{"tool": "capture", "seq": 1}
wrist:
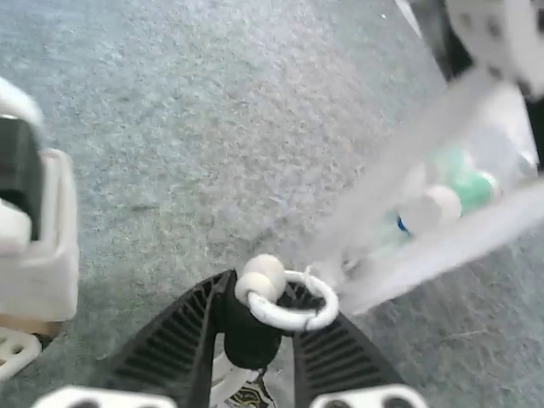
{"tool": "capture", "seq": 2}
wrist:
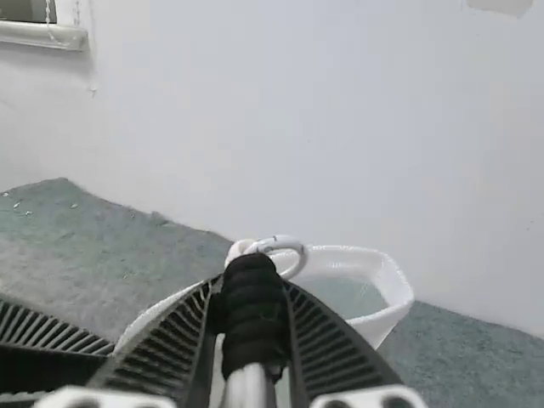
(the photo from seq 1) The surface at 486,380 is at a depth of 265 millimetres.
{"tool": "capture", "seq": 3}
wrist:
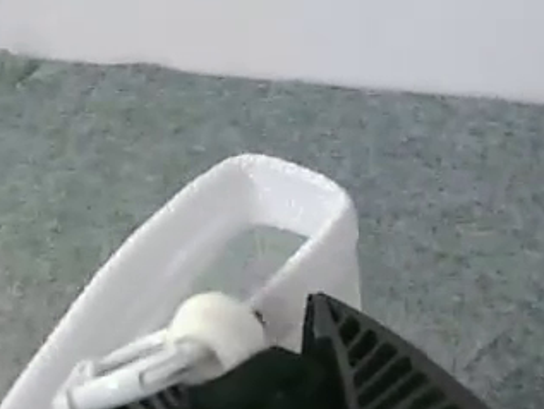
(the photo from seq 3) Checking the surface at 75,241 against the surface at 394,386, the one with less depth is the surface at 394,386.
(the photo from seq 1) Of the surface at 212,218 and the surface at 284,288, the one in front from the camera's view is the surface at 284,288.
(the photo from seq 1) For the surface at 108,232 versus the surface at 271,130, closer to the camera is the surface at 108,232.
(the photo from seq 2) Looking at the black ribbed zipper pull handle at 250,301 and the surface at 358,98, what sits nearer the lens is the black ribbed zipper pull handle at 250,301.
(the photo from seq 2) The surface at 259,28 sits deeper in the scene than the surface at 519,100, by 88 millimetres.
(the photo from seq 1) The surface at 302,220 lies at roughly 284 millimetres from the camera.
